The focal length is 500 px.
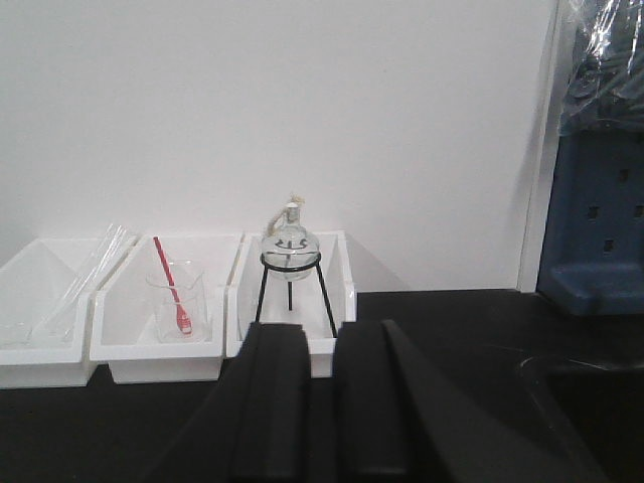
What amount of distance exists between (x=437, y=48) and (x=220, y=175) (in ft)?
1.152

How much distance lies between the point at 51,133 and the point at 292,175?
340 millimetres

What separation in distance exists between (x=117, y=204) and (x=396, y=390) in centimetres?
72.9

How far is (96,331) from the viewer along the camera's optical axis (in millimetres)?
578

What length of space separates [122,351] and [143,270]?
0.154 meters

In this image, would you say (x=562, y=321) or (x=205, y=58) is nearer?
(x=205, y=58)

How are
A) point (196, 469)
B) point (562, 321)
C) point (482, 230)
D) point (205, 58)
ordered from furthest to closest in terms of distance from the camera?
point (482, 230)
point (562, 321)
point (205, 58)
point (196, 469)

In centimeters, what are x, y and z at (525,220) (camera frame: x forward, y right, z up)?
(77.1, 31.7, 0.6)

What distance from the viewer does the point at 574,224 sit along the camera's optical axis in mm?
748

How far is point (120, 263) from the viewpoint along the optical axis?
681 millimetres

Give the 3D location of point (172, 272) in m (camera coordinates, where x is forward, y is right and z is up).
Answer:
(0.717, -0.213, -0.069)

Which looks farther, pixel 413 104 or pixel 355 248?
pixel 355 248

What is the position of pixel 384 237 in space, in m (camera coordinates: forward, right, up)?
(0.776, 0.100, -0.021)

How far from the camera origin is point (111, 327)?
0.593 meters

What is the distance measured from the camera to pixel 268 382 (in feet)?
0.290

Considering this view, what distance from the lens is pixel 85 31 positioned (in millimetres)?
654

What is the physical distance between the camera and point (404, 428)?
0.267 feet

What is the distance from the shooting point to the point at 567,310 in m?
0.725

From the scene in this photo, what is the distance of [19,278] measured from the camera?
2.242 feet

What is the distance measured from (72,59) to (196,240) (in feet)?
0.976

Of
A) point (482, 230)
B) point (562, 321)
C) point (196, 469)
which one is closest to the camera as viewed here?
point (196, 469)

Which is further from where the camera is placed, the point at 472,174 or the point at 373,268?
the point at 373,268

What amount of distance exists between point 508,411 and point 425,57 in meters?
0.457
